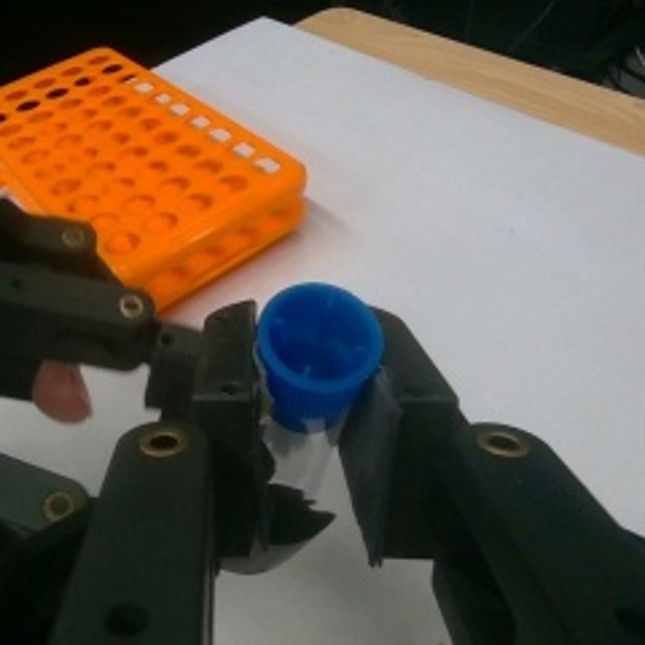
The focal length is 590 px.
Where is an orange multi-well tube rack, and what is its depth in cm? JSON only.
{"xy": [114, 154], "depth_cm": 34.4}
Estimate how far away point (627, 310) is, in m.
0.279
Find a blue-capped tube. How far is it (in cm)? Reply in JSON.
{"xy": [318, 329], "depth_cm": 9.2}
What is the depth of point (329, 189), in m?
0.371
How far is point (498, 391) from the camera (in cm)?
26.0
